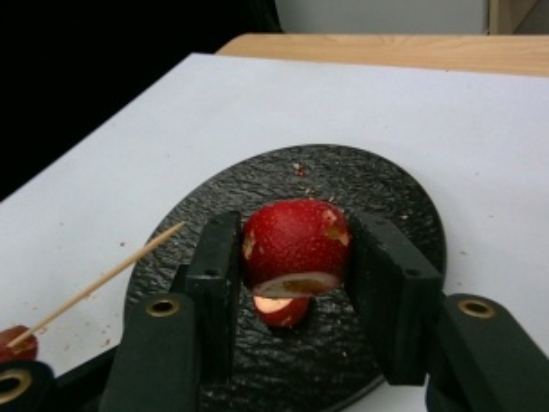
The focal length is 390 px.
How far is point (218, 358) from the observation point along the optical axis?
0.074 m

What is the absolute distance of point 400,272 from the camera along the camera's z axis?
7.3cm

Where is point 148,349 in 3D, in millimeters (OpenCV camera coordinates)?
(-18, 21, 55)

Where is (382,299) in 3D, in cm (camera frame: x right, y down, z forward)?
(2.2, 1.9, 8.0)

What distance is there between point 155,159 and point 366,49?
0.273 m

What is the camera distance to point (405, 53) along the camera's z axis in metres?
0.423

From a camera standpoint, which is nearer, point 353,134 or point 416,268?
point 416,268

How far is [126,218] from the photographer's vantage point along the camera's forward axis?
37.2 centimetres

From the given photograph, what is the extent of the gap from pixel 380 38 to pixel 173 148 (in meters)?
0.275

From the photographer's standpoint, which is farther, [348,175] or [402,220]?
[348,175]

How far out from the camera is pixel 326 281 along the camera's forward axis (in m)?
0.094

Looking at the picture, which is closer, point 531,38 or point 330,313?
point 330,313

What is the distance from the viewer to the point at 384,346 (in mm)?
80

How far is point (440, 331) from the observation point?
0.067 meters

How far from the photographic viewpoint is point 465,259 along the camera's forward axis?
22.6 cm

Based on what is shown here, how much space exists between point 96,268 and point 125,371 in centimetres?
32.0

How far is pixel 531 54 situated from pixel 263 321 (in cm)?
33.0

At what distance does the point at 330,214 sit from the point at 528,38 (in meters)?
0.381

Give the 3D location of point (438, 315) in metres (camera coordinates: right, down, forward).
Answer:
(0.030, 0.020, 0.072)

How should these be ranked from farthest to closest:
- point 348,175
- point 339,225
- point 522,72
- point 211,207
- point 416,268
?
point 522,72
point 211,207
point 348,175
point 339,225
point 416,268

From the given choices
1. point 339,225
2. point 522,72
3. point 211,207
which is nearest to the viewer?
point 339,225

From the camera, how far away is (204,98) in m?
0.490

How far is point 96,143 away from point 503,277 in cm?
49.3
